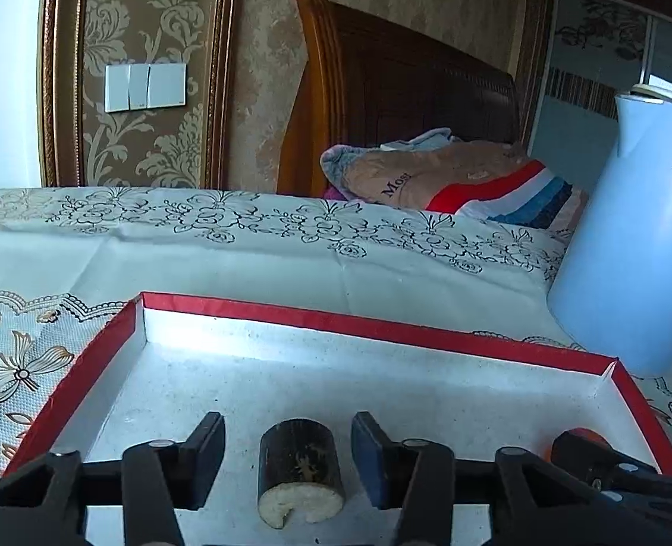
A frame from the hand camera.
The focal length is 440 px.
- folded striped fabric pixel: (442, 182)
